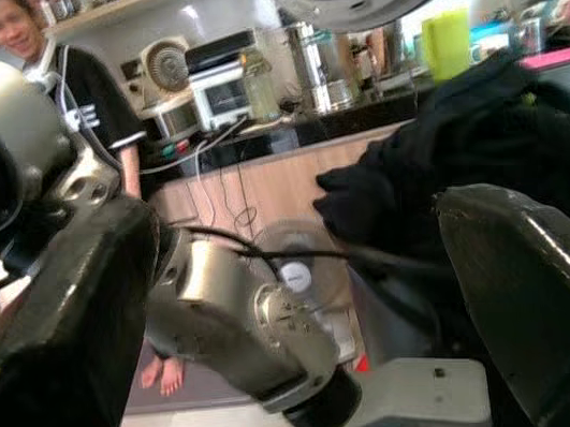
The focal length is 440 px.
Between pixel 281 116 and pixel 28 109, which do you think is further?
pixel 281 116

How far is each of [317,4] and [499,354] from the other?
0.43 m

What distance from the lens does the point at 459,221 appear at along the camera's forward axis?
0.09 metres

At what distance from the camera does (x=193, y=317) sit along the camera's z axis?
0.24 m

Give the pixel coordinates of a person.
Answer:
(49, 78)

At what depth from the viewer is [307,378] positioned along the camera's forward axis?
0.27 metres

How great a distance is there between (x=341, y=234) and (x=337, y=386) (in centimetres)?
13.0

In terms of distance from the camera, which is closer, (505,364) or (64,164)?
(505,364)

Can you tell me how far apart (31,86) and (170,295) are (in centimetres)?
12.8

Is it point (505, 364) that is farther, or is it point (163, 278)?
point (163, 278)

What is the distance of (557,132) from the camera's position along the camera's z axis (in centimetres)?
31.8

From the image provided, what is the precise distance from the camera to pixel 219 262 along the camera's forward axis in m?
0.26

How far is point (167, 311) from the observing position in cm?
24.1

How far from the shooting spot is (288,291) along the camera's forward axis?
290mm

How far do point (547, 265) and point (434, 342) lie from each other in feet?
0.76

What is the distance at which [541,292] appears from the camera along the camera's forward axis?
0.230 feet

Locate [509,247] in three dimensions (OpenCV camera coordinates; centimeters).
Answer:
(3.9, 0.6, 7.7)

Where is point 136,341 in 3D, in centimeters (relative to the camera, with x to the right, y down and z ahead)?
(-2.9, 2.5, 8.2)
